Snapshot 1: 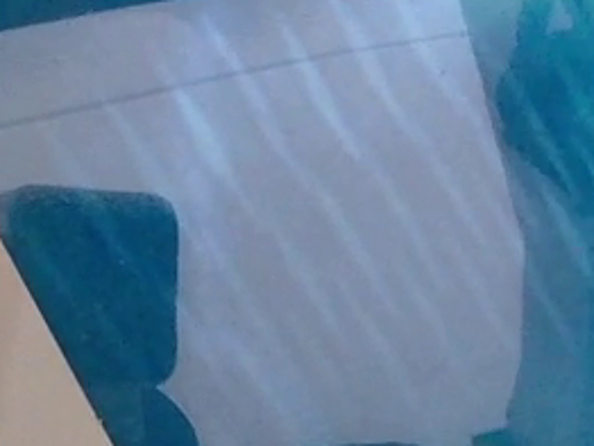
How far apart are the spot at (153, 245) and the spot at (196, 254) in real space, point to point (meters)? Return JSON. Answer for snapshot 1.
{"result_m": 0.005}

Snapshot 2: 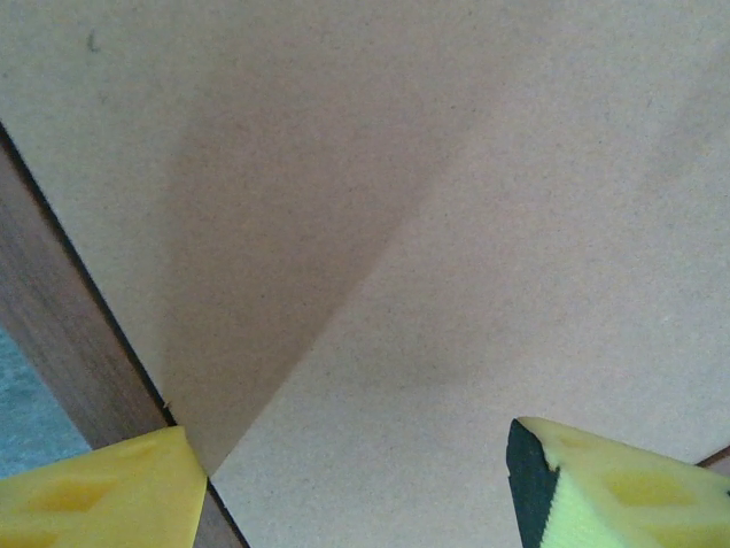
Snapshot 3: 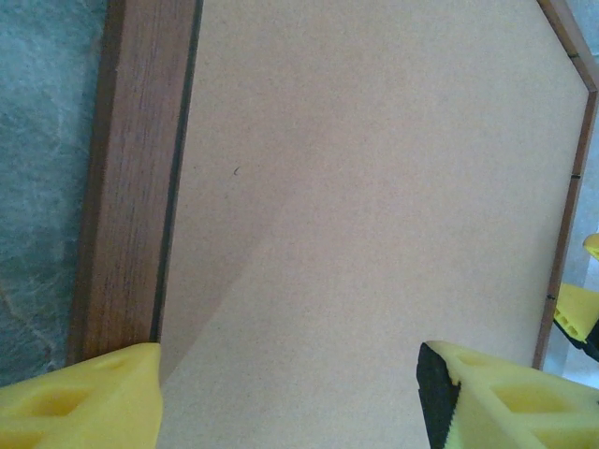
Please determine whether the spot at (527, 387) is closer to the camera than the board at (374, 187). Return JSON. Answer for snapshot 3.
{"result": true}

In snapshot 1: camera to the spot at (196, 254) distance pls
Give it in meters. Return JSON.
{"result_m": 0.102}

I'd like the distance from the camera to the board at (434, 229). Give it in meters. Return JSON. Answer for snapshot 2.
{"result_m": 0.096}

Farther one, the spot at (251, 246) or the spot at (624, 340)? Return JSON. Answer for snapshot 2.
{"result": "spot at (624, 340)"}

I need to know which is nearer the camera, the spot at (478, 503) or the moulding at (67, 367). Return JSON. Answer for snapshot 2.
{"result": "moulding at (67, 367)"}

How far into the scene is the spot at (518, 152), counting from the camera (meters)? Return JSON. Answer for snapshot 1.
{"result_m": 0.113}

